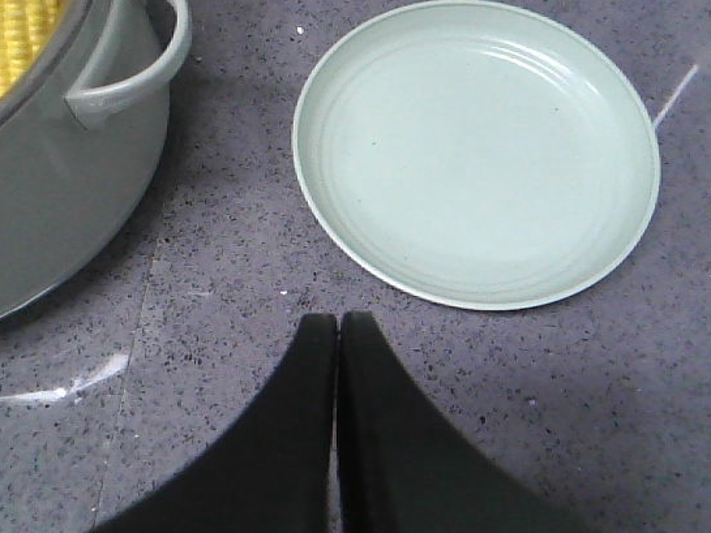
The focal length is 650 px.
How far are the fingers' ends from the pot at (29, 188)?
0.186 meters
